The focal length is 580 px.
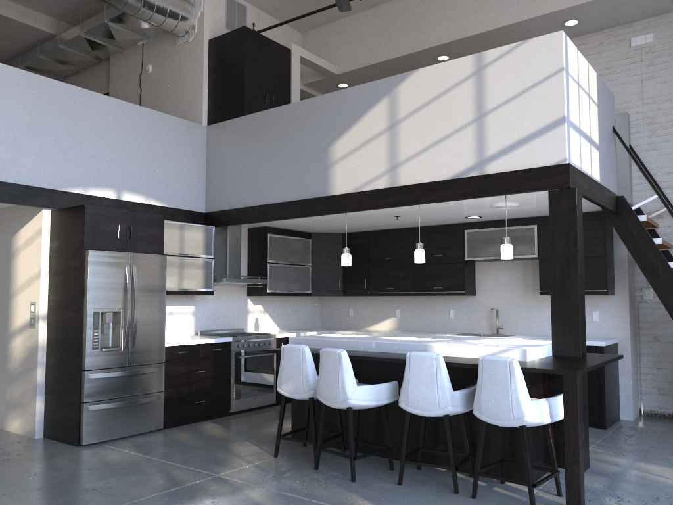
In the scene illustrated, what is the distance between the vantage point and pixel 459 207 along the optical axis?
6133 mm

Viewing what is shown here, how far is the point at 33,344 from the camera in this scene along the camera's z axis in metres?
5.63

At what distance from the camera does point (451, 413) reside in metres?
4.04

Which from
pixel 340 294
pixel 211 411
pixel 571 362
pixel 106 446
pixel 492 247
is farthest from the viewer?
pixel 340 294

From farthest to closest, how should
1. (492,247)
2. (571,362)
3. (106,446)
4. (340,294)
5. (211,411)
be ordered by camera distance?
(340,294) > (492,247) > (211,411) > (106,446) > (571,362)

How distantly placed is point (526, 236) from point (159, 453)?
4.59 meters

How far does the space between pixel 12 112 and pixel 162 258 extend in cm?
192

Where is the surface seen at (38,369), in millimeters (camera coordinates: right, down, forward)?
(-2845, 1028, 5563)

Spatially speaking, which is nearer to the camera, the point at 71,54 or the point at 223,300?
the point at 223,300

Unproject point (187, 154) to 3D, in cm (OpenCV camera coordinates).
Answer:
(-181, -130, 708)

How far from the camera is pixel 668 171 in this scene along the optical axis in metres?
6.62

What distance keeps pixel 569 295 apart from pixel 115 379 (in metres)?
4.08

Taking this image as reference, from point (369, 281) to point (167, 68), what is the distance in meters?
3.98

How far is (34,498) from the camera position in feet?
12.6

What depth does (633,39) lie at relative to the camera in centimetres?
690

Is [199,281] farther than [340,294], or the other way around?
[340,294]

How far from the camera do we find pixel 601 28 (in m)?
7.10

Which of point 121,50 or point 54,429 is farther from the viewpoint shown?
point 121,50

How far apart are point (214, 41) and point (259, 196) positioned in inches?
89.2

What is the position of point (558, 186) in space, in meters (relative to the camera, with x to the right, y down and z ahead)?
(1.78, -0.60, 4.66)

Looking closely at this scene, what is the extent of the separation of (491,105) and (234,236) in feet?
11.7

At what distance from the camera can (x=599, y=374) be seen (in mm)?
5966

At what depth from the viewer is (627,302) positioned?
6.45m
